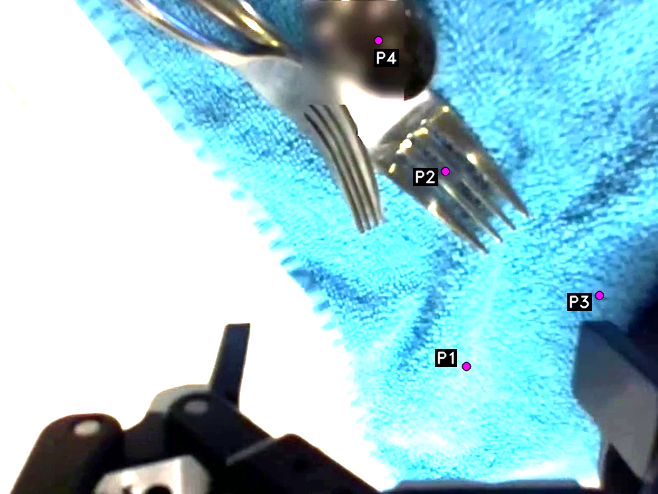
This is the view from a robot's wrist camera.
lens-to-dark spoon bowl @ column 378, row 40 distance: 17.8 cm.
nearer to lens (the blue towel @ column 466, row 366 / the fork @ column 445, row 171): The fork.
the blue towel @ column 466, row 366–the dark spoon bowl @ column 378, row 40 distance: 11.7 cm.
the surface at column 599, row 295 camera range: 20.3 cm.
